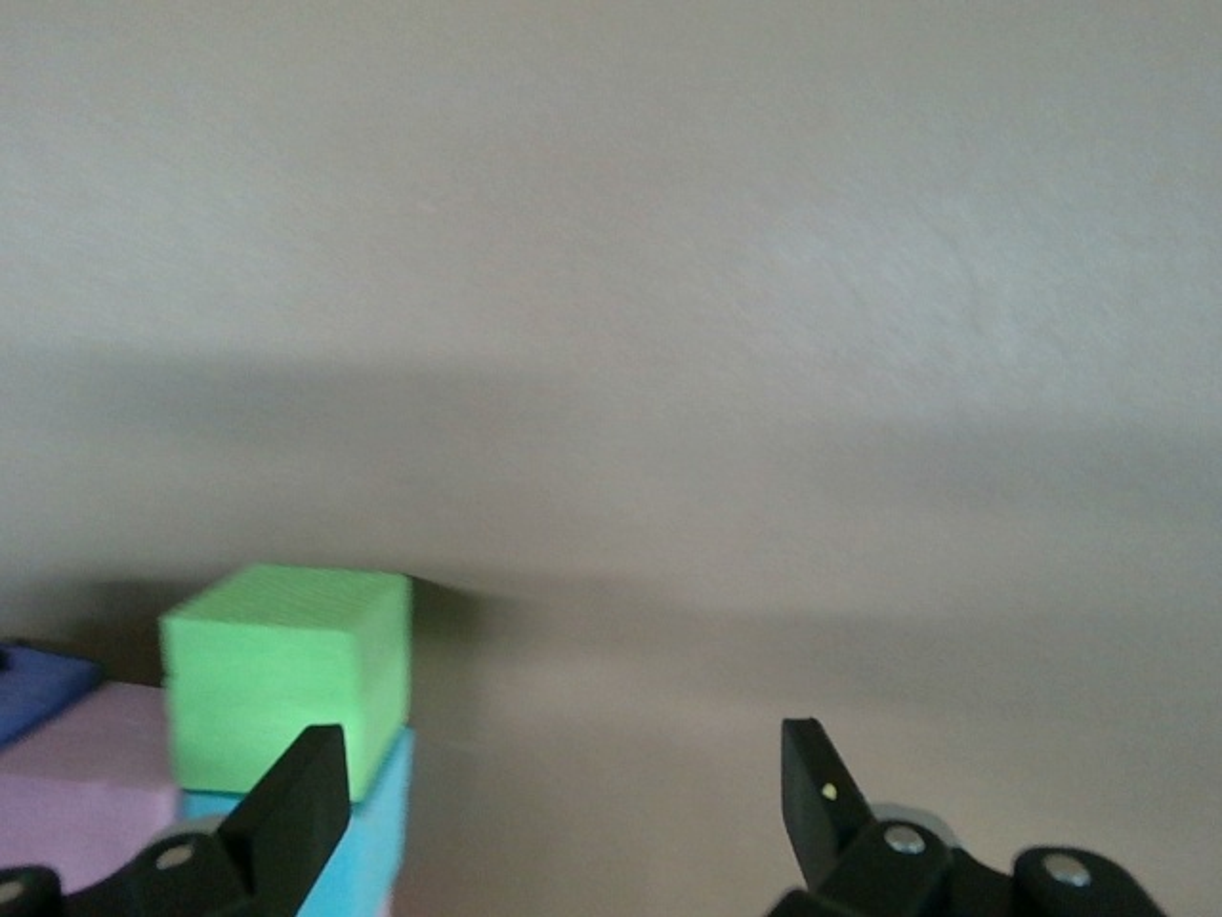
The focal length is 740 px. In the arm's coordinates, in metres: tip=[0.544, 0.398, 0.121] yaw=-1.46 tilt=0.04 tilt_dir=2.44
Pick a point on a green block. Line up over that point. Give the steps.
Green block: at (289, 669)
Spot straight below the gripper: (594, 570)
Gap right in the image ≈ -0.092 m
Gap up in the image ≈ -0.012 m
Image right, in the arm's axes = (cos(yaw), sin(yaw)) = (cos(-1.46), sin(-1.46)) = (0.111, -0.994)
Image up, in the arm's axes = (-sin(yaw), cos(yaw)) = (0.994, 0.111)
Move = gap right × image right + gap up × image up = -0.092 × (0.111, -0.994) + (-0.012) × (0.994, 0.111) = (-0.022, 0.090) m
New position = tip + move = (0.544, 0.398) + (-0.022, 0.090) = (0.522, 0.488) m
Length of the move = √((-0.022)² + 0.090²) = 0.093 m
Lined up before the move (within 0.02 m)? 0.093 ≥ 0.02, so no
